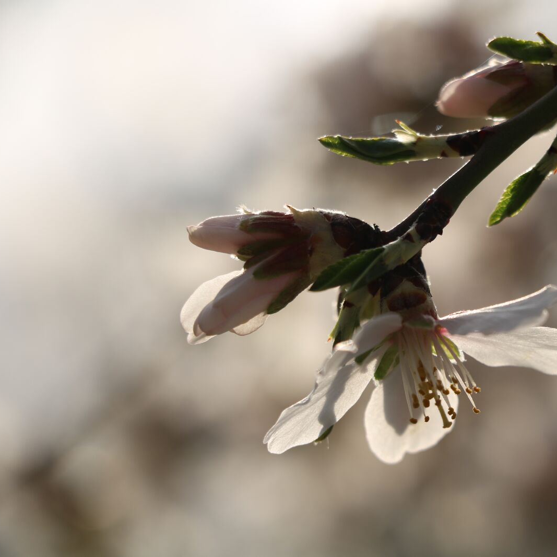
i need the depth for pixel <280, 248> about 85 mm
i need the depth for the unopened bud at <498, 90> about 91 mm
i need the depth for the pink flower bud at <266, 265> about 84 mm
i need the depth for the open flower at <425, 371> about 96 mm
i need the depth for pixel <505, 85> about 90 mm
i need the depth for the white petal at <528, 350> about 93 mm
